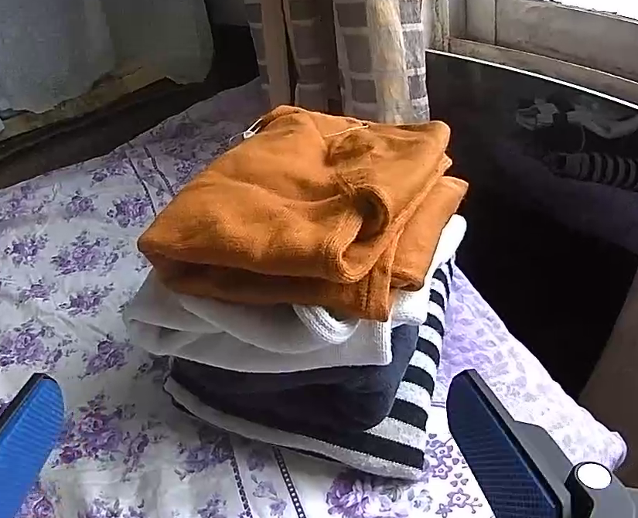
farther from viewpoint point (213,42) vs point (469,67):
point (213,42)
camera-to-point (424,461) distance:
32.0 cm
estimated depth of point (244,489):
31.4 cm
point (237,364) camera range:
28.5 cm
